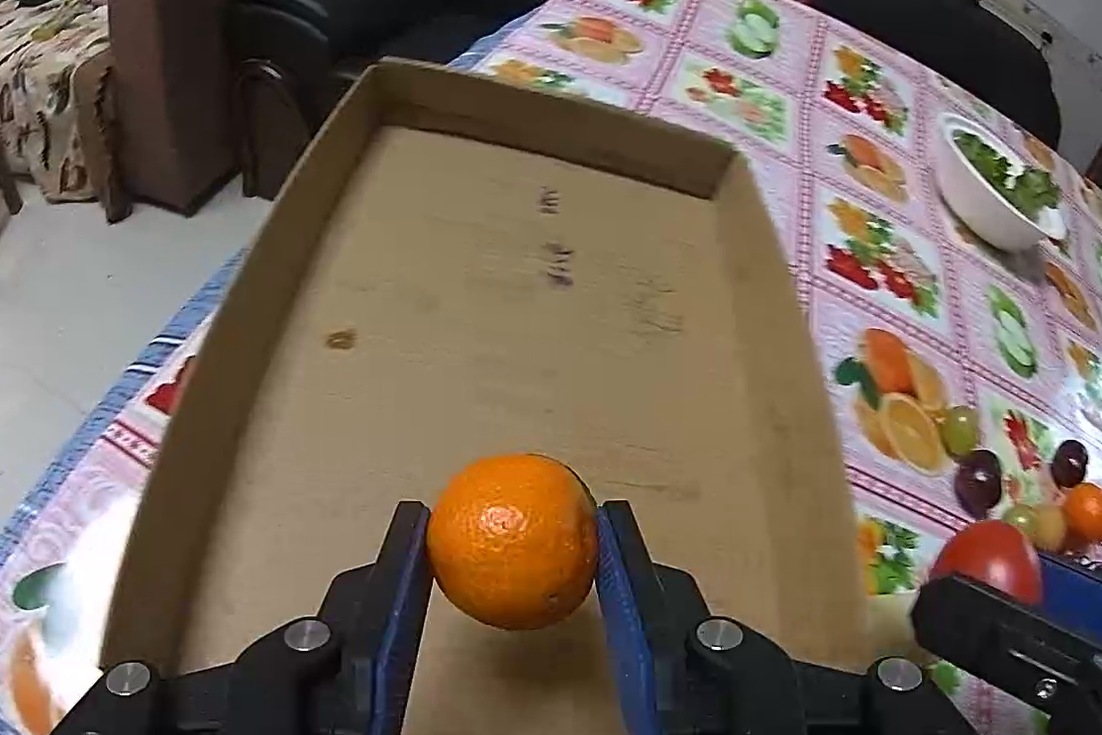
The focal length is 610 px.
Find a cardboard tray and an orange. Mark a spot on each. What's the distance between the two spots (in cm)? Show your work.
Cardboard tray: pixel (304, 227), depth ~ 23.7 cm
Orange: pixel (512, 543), depth ~ 10.1 cm
Difference in the image plane ~ 12.1 cm
Depth difference = 23.7 - 10.1 = 13.6 cm
Total distance = sqrt(difference in the image plane**2 + depth difference**2) = sqrt(12.1**2 + 13.6**2) = 18.2 cm
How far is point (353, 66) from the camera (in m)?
1.128
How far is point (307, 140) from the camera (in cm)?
125.5
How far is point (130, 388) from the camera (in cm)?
19.9
